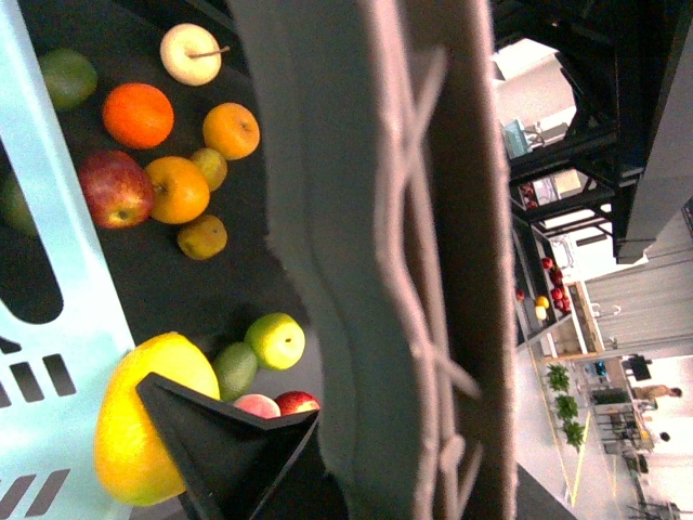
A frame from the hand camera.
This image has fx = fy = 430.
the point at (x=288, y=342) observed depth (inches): 22.8
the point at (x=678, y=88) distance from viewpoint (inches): 14.7
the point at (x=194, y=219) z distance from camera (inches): 21.7
